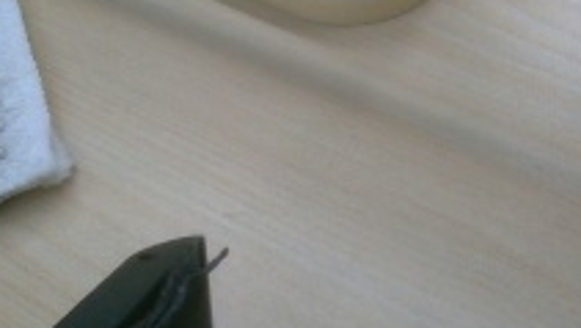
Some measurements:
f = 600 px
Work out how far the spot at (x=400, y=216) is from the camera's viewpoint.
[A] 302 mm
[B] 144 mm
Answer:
B
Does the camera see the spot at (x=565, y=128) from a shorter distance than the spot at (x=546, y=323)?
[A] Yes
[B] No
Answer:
B
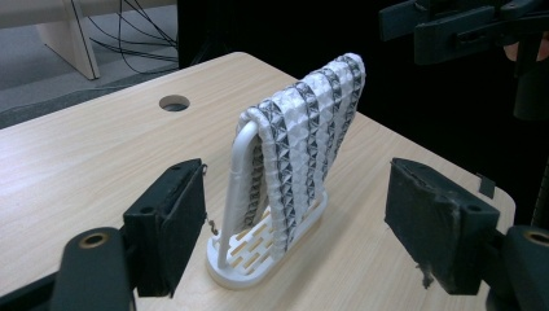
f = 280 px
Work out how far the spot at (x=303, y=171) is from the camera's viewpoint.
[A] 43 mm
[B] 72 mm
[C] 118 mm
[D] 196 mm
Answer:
D
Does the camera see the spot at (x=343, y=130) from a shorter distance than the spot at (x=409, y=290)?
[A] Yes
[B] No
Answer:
A
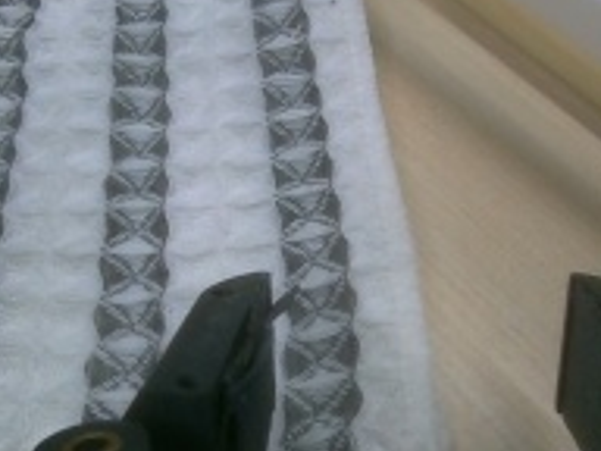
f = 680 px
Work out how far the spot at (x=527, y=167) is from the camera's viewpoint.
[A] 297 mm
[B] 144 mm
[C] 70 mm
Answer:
B
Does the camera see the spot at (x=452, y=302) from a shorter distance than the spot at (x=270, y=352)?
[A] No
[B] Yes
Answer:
A
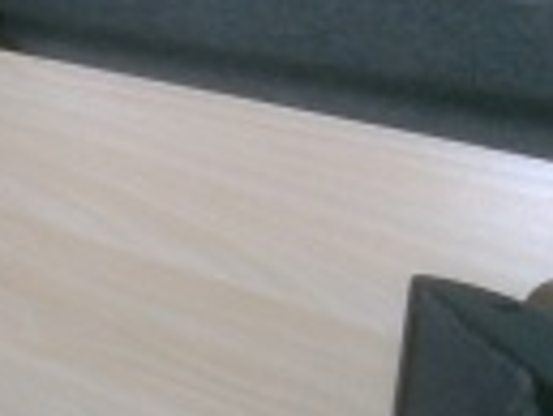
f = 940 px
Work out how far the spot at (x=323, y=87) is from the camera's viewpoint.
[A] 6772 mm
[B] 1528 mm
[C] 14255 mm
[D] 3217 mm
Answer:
B
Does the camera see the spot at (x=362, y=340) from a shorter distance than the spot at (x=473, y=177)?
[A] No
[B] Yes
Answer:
B
